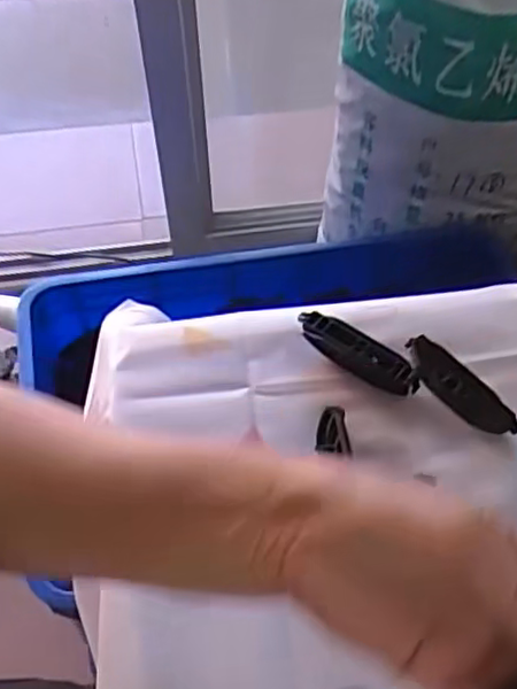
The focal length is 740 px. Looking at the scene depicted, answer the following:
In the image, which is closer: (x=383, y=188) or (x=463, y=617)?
(x=463, y=617)

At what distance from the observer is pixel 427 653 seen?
0.266m

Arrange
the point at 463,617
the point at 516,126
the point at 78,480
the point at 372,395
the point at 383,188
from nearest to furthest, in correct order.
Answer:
the point at 463,617
the point at 78,480
the point at 372,395
the point at 516,126
the point at 383,188

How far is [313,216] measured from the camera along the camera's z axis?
1251 millimetres

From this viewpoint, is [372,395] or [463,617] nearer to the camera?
[463,617]

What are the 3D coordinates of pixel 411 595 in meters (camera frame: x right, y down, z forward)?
(0.057, 0.093, 0.263)

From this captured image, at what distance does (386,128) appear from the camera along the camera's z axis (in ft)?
2.975

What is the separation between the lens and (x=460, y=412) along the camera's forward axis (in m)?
0.419

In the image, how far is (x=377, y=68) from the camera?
2.892 ft

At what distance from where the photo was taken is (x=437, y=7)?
0.793 meters

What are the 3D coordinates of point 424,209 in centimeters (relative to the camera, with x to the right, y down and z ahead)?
(21.2, -16.6, 95.8)

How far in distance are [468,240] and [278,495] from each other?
2.545 ft

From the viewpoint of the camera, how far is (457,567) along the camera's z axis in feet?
0.844

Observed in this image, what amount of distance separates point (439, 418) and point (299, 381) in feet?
0.278

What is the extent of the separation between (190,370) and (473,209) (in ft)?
2.036

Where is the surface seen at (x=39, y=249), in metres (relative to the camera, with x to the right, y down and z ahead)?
(-0.365, -0.151, 1.306)

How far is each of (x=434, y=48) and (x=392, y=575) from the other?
2.278 feet

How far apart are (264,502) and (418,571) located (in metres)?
0.063

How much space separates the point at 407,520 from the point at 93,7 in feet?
6.199

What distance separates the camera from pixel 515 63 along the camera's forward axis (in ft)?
2.617

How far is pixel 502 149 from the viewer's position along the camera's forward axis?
877mm

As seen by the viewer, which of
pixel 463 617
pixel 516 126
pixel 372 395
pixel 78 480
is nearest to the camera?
pixel 463 617
